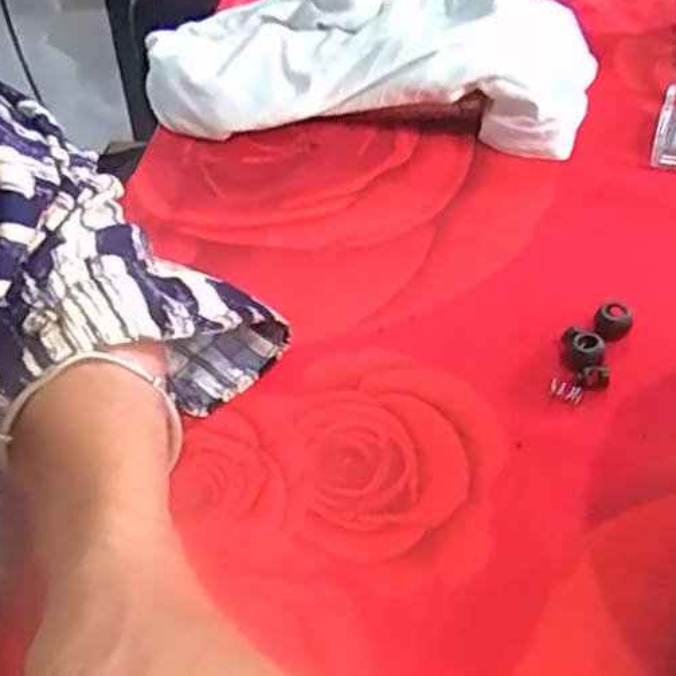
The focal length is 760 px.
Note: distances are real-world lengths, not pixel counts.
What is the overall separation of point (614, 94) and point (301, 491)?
0.938ft

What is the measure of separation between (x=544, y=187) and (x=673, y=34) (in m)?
0.15

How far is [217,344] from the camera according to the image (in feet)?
1.08

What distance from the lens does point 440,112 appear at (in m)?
0.41

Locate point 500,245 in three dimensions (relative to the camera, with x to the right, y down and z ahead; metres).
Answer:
(0.078, -0.042, 0.356)

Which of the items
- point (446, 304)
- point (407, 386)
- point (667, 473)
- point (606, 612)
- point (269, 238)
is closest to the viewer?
point (606, 612)

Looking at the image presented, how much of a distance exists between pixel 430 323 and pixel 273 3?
0.745 feet

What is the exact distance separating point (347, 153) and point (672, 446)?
0.24 metres

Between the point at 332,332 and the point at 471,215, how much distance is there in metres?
0.10

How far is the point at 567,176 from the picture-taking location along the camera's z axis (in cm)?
38.6

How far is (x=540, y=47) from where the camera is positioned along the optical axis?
1.294 ft

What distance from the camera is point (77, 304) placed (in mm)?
280

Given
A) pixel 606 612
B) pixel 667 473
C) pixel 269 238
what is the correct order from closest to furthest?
1. pixel 606 612
2. pixel 667 473
3. pixel 269 238

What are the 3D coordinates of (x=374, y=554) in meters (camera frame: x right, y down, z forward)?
(0.013, 0.076, 0.258)

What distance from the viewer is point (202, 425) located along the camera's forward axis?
1.003 feet

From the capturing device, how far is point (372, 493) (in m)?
0.28

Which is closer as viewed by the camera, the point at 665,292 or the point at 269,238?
the point at 665,292

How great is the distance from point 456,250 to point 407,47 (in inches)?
4.52

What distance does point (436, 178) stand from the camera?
0.40 m

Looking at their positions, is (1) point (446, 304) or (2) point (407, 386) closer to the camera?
(2) point (407, 386)

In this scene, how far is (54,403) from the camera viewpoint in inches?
10.15

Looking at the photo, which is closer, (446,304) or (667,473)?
(667,473)

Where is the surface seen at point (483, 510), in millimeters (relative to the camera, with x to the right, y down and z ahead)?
(53, 62, 263)
